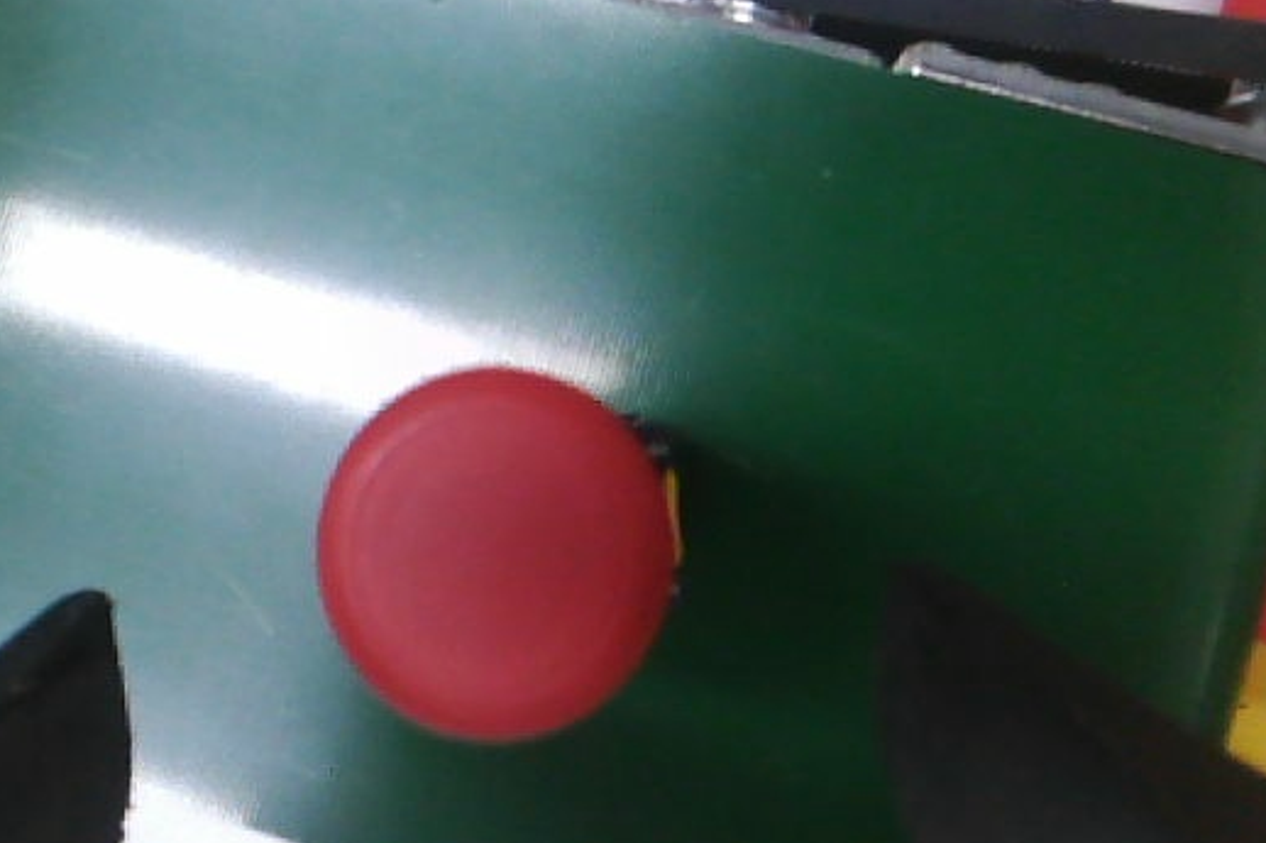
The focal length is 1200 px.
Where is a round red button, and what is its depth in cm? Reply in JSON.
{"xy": [499, 529], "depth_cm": 11.7}
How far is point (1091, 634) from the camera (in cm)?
19.0
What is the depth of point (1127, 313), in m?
0.194
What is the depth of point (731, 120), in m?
0.203
